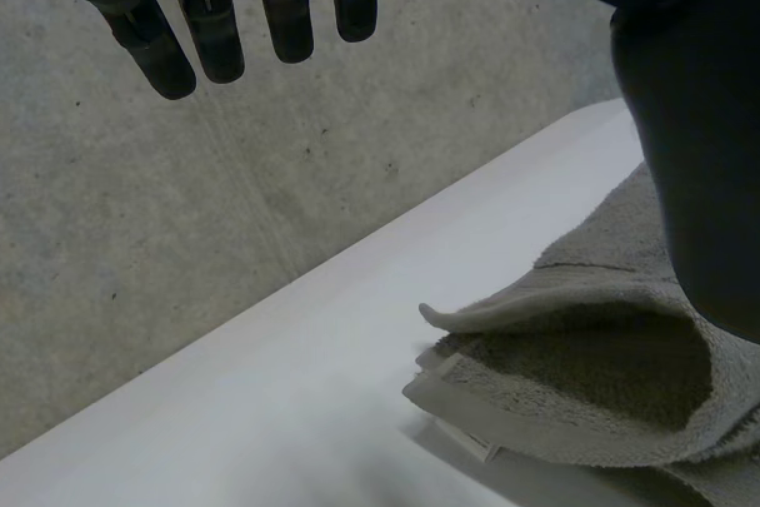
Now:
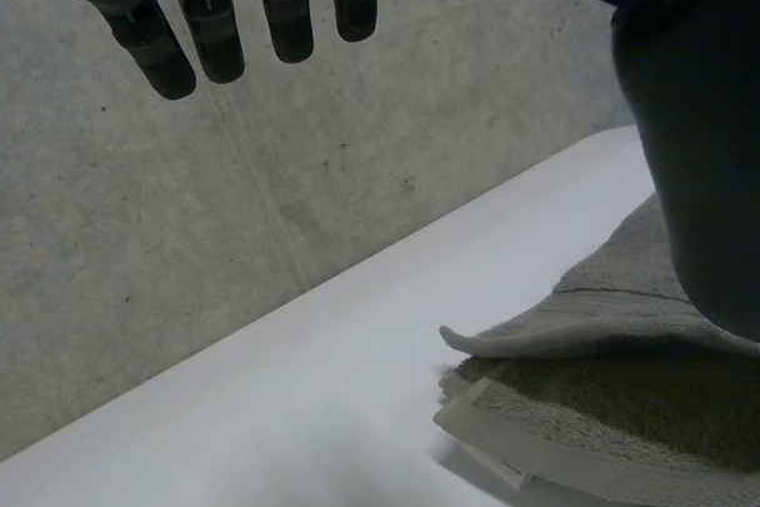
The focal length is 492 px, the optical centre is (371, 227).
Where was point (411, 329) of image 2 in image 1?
[399, 312]
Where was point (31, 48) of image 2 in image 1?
out of view
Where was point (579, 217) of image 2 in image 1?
[561, 193]
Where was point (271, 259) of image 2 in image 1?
[258, 249]
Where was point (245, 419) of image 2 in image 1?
[237, 408]
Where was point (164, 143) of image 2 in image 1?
[142, 136]
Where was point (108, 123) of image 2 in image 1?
[83, 118]
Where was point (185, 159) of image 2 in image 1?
[165, 152]
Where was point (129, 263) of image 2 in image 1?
[113, 259]
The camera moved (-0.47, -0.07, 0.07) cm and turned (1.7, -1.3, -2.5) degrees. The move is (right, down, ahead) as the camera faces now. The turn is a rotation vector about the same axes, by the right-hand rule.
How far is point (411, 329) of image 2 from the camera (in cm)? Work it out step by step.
Match in image 1: (399, 312)
Lens distortion: small
Without the rotation = (399, 312) rotated by (-1.7, 1.3, 2.5) degrees = (406, 329)
Shift in x = 406 - 411 = -5 px, too small to triangulate
Depth ≈ 45.6 cm
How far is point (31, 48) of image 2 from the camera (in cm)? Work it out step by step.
Match in image 1: out of view, so can't triangulate
Depth ≈ 54.6 cm
